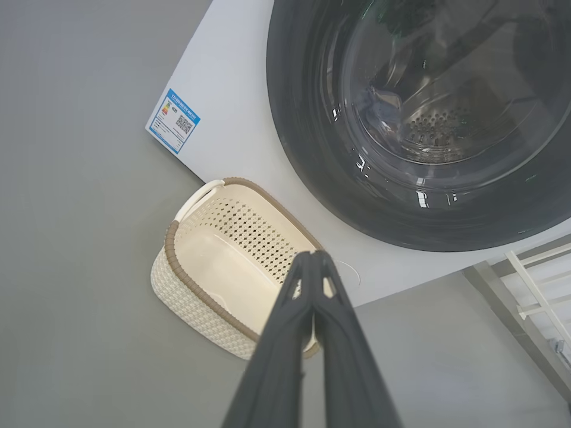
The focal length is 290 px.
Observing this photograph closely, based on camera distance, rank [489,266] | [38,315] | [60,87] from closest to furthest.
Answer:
1. [38,315]
2. [60,87]
3. [489,266]

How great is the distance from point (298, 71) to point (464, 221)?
310mm

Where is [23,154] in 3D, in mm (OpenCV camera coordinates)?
(-368, -85, 436)

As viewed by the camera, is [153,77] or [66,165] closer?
[66,165]

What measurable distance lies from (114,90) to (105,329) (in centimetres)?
43.2

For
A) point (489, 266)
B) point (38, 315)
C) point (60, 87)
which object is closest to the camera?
point (38, 315)

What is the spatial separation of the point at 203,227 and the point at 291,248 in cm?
16.5

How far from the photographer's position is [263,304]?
22.38 inches

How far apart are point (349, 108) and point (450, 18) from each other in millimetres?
163

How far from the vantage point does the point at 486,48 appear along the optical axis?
1.021 ft

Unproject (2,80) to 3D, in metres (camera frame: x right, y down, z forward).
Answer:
(-0.427, -0.202, 0.459)

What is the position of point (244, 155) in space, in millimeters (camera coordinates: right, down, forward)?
(-68, -100, 505)

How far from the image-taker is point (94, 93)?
0.546 metres

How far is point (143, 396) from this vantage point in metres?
0.391

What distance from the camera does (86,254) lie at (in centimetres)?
42.9

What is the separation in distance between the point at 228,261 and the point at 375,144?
0.340m

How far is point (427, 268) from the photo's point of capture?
0.514 meters

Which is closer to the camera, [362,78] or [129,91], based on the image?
[362,78]

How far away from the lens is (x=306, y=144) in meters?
0.415

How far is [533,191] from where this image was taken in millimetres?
336

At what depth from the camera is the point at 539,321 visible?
4.460 feet

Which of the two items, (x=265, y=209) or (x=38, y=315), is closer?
(x=38, y=315)

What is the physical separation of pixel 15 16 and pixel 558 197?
2.929 ft
